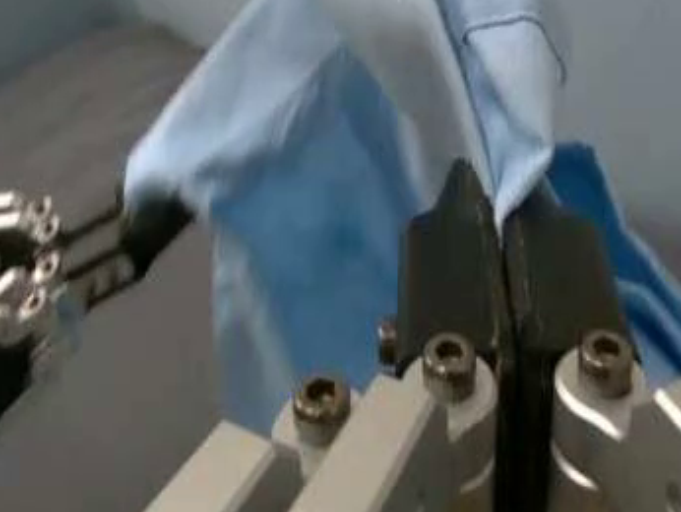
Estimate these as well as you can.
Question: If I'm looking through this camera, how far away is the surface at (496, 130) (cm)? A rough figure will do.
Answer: 13 centimetres

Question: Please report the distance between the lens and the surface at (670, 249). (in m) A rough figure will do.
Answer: 0.62 metres

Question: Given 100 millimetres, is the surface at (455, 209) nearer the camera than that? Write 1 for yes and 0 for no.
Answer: 0

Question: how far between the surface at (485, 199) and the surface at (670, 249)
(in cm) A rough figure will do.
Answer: 58 centimetres

